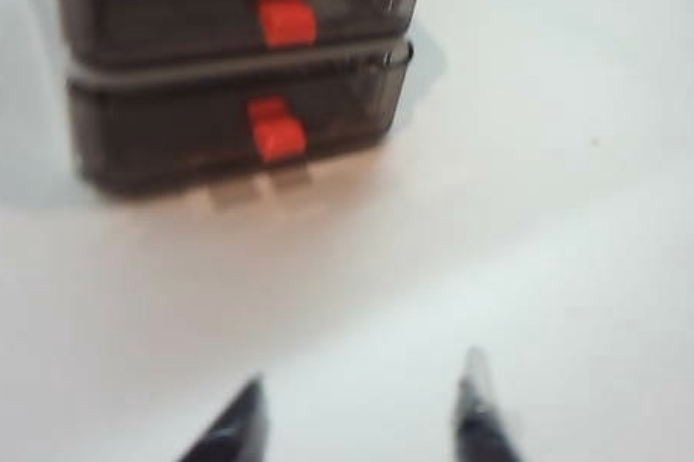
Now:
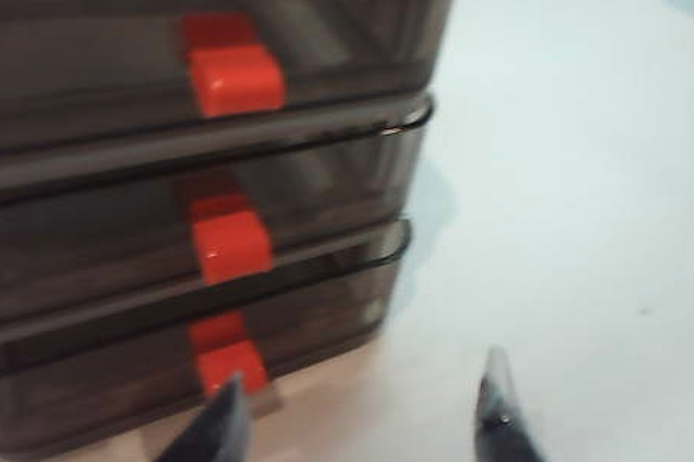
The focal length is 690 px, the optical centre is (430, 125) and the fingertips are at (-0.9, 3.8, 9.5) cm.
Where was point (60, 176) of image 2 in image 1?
out of view
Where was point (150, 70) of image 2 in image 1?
out of view
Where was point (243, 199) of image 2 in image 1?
out of view
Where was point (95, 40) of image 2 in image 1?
out of view
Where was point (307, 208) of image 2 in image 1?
[335, 19]
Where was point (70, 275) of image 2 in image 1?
[167, 37]
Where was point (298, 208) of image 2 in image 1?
[329, 18]
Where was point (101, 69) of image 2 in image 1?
out of view
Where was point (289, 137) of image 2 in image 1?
out of view
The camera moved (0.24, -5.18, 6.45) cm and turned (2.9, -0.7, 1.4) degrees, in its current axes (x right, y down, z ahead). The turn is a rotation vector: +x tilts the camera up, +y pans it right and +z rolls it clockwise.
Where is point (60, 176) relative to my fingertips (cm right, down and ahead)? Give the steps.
In image 1: out of view, so can't triangulate
Depth by eye ~ 15.0 cm
Right of the camera = (x - centre x) * depth / focal length = (60 - 430) * 15.0 / 690 = -8.0 cm
Down from the camera = (y - centre y) * depth / focal length = (176 - 125) * 15.0 / 690 = 1.1 cm
From the fingertips = (right, down, depth) - fingertips = (-8.0, 1.1, 15.0) - (-0.9, 3.8, 9.5) = (-7.1, -2.7, 5.5) cm
Between the fingers? no
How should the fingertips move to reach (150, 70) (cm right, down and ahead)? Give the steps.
In image 1: out of view, so can't triangulate
Depth by eye ~ 14.7 cm
Right of the camera = (x - centre x) * depth / focal length = (150 - 430) * 14.7 / 690 = -6.0 cm
Down from the camera = (y - centre y) * depth / focal length = (70 - 125) * 14.7 / 690 = -1.2 cm
From the fingertips = (right, down, depth) - fingertips = (-6.0, -1.2, 14.7) - (-0.9, 3.8, 9.5) = (-5.1, -5.0, 5.2) cm
Between the fingers? no
